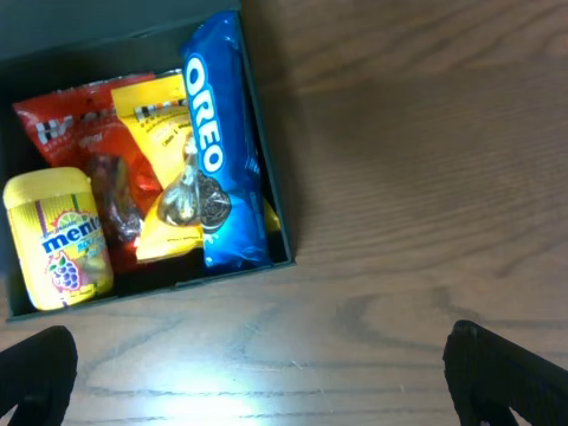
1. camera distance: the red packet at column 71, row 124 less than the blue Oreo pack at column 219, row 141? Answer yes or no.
no
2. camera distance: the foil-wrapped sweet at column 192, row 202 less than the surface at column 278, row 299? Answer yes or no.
yes
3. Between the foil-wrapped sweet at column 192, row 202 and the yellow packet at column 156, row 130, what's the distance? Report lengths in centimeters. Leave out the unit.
6.6
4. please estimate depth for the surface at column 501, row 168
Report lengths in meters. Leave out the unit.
0.327
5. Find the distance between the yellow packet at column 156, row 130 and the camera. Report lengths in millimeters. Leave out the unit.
288
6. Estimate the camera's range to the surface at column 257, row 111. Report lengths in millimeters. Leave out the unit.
255
